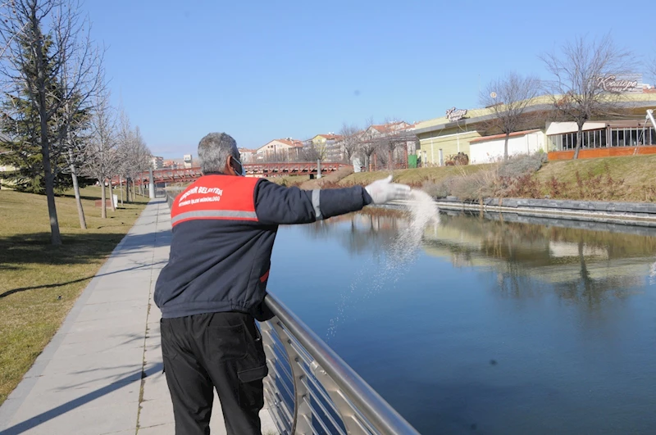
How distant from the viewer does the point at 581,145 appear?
39.6 meters

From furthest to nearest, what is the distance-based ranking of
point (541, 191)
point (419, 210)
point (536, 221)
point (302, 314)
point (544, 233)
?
point (541, 191) > point (536, 221) > point (544, 233) > point (302, 314) > point (419, 210)

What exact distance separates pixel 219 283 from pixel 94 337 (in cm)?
487

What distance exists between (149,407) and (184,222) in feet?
7.92

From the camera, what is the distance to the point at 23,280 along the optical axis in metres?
10.5

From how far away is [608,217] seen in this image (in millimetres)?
21125

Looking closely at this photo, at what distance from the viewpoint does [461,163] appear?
47156 mm

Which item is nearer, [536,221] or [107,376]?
[107,376]

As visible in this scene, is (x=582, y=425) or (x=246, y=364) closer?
(x=246, y=364)

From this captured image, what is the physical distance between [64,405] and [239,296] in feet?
9.66

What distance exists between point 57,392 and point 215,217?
10.9 ft

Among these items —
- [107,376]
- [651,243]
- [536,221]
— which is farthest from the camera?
[536,221]

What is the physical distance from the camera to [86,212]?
31.5m

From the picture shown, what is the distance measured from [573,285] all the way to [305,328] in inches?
377

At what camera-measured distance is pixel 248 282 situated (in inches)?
104

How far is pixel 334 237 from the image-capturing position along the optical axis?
19703 millimetres

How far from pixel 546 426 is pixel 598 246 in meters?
11.0

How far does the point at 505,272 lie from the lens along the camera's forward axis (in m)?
12.5

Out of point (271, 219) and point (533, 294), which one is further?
point (533, 294)

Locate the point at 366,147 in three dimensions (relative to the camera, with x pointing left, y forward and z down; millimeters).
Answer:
(-4763, 69125, -8523)

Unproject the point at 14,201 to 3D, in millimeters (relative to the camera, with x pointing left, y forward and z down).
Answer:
(17199, 31000, -854)

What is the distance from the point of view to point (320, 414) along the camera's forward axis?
625cm

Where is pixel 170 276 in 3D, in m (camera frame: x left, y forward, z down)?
(0.77, 2.76, 0.29)
